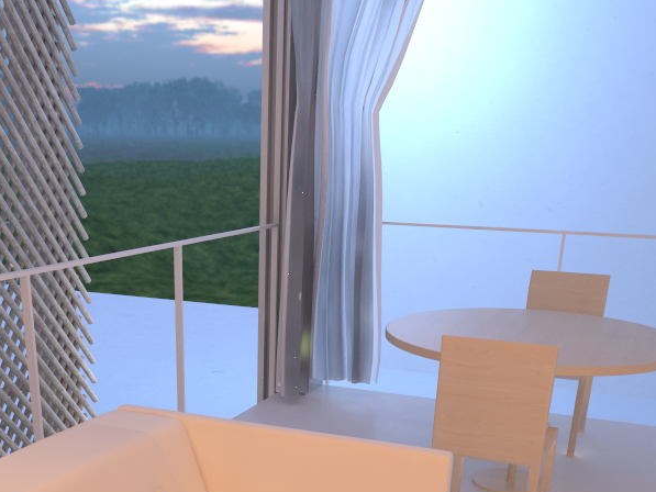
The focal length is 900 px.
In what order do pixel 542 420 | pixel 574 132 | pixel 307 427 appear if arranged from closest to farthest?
pixel 542 420 < pixel 307 427 < pixel 574 132

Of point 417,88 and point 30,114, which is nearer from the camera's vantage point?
point 30,114

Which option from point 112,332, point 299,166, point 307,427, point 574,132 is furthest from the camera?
point 112,332

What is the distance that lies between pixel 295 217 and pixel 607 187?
6367mm

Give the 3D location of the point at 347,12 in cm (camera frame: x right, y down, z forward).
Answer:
(4, -55, 261)

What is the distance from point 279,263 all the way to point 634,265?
6.30 meters

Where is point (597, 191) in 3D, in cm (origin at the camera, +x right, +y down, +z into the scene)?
(228, -39, 847)

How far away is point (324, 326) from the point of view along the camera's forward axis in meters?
2.70

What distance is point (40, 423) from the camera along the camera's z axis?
1680mm

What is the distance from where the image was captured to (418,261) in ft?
29.7

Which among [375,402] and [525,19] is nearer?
[375,402]

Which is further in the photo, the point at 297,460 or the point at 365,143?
the point at 365,143

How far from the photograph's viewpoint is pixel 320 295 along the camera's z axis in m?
2.69

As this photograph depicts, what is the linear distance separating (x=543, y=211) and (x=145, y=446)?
7.79 m

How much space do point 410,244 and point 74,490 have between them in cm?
815

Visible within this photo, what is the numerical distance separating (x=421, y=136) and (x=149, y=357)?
335cm

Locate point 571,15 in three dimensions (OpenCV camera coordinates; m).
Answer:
(1.94, -1.72, 8.47)

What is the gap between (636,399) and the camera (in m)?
8.37

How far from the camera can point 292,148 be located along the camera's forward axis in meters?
2.58

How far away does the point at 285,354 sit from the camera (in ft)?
8.53

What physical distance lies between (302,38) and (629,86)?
20.8 feet

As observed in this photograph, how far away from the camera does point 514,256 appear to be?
8.74m

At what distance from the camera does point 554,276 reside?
2459 mm
